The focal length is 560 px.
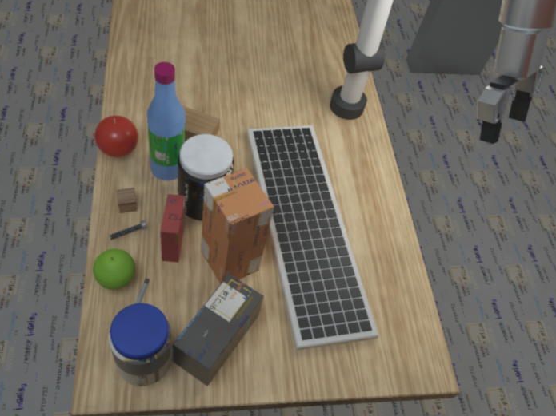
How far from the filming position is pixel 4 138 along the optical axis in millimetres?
2066

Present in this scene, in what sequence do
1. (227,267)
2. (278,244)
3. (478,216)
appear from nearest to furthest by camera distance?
(227,267) → (278,244) → (478,216)

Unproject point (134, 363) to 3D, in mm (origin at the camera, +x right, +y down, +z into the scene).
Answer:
(-181, 196, 702)

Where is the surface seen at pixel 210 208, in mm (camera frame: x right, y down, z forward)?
(-94, 0, 782)

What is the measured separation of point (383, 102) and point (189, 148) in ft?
5.71

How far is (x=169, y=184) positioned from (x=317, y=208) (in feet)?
0.86

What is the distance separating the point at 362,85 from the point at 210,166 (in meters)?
0.39

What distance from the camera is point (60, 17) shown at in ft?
8.13

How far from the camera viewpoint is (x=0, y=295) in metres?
1.73

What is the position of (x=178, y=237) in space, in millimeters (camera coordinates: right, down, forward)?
(-149, 44, 843)

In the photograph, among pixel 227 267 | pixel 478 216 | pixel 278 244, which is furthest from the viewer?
pixel 478 216

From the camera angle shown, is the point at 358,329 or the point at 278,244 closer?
the point at 358,329

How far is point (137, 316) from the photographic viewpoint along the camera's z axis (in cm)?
71.7

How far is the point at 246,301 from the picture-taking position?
79.9 centimetres

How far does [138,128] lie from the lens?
1.04 m

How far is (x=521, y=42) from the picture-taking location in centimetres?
63.6

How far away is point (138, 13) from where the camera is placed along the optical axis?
122.9 cm

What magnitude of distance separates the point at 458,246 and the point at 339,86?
1.16m

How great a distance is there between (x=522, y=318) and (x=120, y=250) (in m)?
1.58

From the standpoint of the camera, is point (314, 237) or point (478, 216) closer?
point (314, 237)

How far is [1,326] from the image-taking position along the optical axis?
1673 mm

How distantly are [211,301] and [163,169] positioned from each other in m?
0.28
